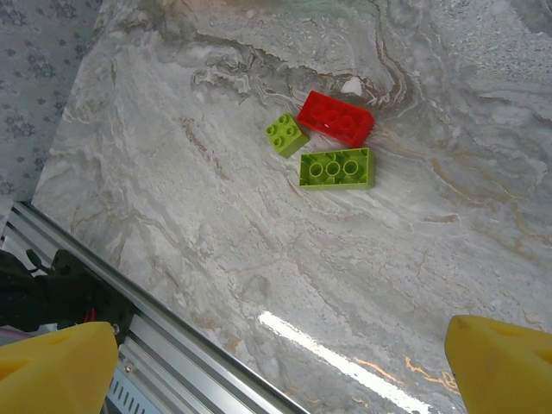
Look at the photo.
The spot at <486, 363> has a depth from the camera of 7.7 cm.
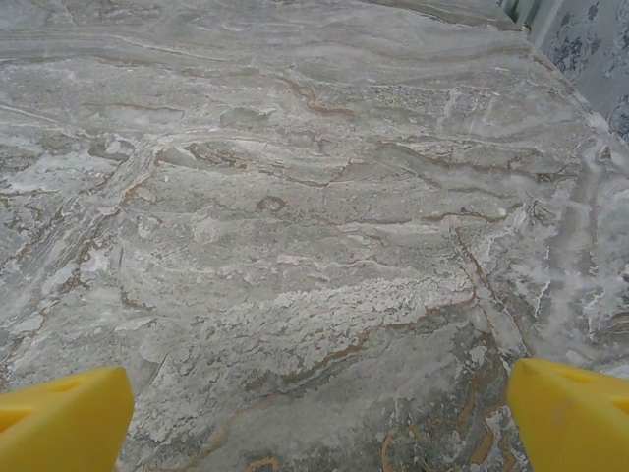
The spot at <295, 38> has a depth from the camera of 31.7 cm.
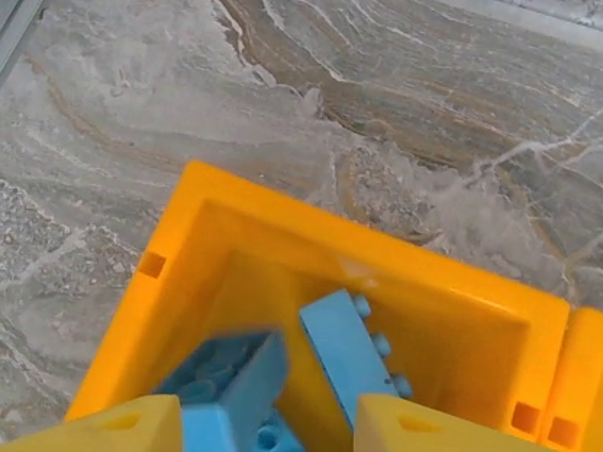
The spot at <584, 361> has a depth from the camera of 15.9 cm.
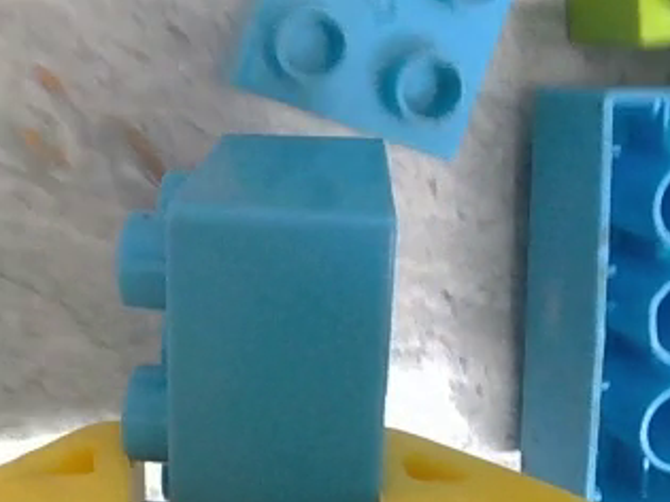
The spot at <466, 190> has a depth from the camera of 13.4 cm.
